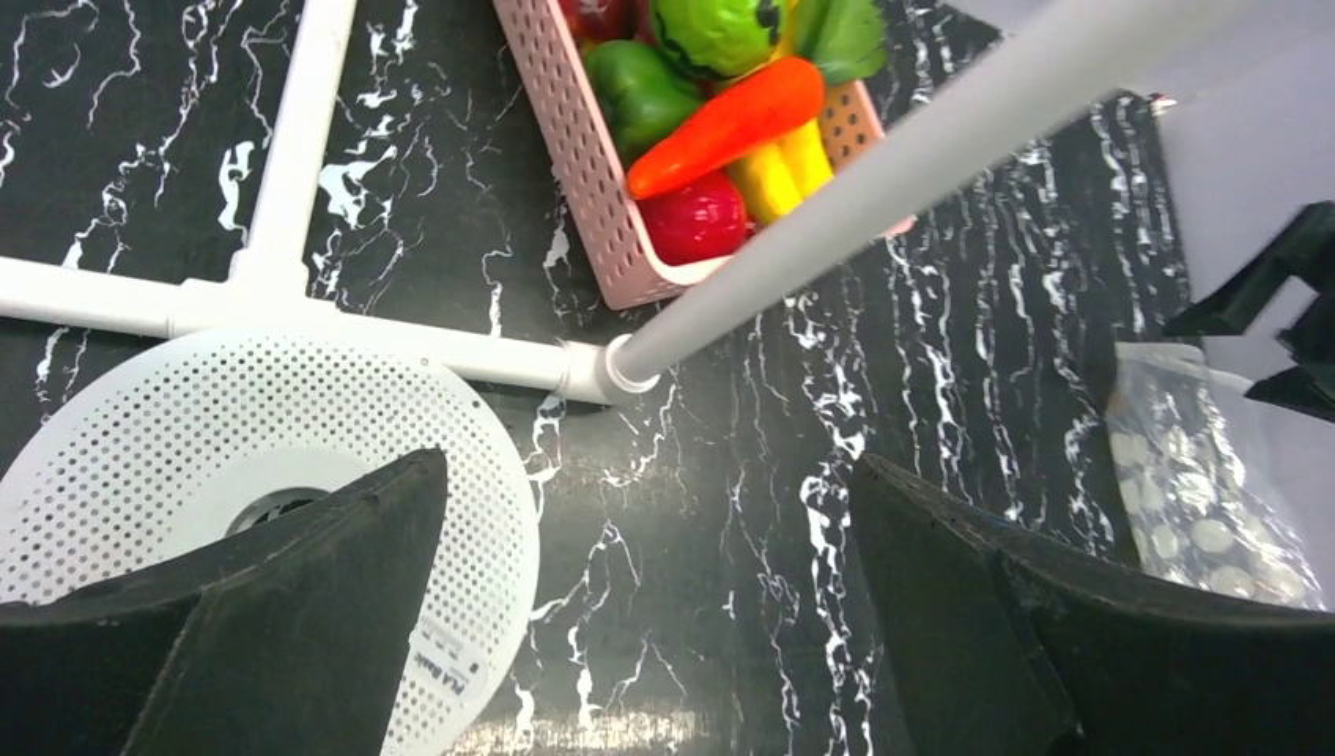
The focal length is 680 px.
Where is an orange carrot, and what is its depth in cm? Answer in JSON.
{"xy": [772, 101], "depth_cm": 39.8}
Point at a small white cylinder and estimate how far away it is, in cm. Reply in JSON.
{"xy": [1091, 40], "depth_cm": 15.0}
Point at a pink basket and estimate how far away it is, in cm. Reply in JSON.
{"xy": [636, 279], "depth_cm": 38.3}
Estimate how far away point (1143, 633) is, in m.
0.060
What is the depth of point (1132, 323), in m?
0.684
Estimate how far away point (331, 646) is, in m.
0.098
